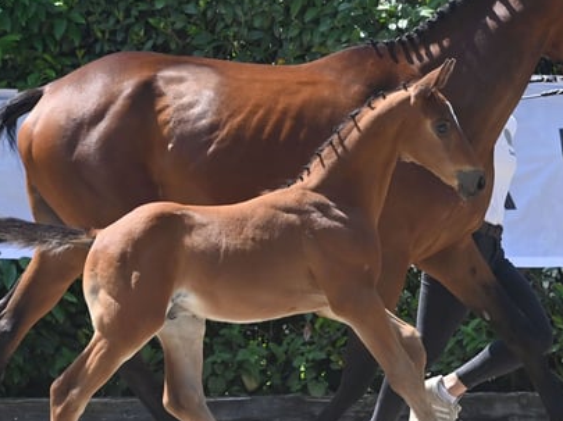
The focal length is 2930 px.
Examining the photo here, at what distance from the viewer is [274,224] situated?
1024cm

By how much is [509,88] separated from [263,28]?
123 inches

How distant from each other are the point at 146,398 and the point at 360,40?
10.2 feet

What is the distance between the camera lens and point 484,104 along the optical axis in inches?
481

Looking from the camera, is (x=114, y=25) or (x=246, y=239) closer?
(x=246, y=239)

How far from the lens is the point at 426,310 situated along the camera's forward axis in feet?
42.8

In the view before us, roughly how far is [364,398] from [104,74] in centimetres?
321

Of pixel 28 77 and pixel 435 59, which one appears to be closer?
pixel 435 59

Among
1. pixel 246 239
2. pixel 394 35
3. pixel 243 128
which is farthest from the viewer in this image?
pixel 394 35

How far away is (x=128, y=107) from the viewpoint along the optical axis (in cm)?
1210

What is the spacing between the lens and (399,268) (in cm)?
1173

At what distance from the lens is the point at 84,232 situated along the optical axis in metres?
10.5

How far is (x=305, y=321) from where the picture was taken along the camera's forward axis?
49.4 ft

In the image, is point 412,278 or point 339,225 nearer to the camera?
point 339,225

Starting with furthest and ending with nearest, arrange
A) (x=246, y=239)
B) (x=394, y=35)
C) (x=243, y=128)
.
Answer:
1. (x=394, y=35)
2. (x=243, y=128)
3. (x=246, y=239)

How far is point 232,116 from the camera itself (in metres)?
12.0

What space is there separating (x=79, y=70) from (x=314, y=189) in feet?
7.74

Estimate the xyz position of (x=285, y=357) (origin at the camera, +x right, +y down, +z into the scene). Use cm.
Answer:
(2, 76, 1509)

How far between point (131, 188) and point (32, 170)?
56 centimetres

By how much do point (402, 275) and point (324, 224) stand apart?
5.07 ft

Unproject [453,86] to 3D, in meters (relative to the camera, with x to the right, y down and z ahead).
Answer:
(0.72, -0.52, 12.21)

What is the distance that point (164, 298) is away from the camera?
9.98 meters

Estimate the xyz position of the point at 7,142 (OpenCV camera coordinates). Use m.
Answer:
(-1.42, -0.35, 15.14)
